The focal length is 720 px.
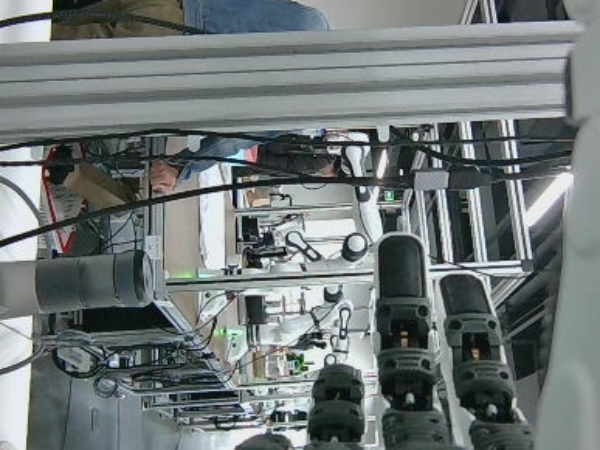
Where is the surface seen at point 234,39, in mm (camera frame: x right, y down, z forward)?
(-42, -121, 478)

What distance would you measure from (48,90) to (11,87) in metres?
0.024

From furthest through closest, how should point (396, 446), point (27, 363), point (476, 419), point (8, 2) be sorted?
point (8, 2), point (27, 363), point (476, 419), point (396, 446)

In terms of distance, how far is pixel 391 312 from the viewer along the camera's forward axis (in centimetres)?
22.0

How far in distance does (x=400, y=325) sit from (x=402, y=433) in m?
0.035

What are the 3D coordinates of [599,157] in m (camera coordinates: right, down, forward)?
(0.039, -0.009, 0.093)

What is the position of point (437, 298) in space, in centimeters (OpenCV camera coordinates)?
(4.7, 2.5, 24.5)

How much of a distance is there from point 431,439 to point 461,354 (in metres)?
0.033

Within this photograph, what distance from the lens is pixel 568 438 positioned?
0.083 meters

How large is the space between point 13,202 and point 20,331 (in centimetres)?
18.8

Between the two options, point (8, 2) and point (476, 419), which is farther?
point (8, 2)

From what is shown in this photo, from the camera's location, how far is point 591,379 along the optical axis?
0.081m

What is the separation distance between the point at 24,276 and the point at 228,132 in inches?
20.50

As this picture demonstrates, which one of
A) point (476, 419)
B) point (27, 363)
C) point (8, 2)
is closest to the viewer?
point (476, 419)

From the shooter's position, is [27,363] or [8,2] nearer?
[27,363]

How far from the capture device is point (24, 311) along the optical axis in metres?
0.915

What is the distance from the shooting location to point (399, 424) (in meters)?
0.197

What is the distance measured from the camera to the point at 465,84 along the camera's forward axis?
47.4cm

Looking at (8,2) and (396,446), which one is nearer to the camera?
(396,446)

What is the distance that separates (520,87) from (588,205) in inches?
15.99

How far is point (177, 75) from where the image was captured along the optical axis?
1.546 ft

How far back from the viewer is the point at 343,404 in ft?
0.670

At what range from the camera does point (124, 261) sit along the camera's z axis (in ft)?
2.975
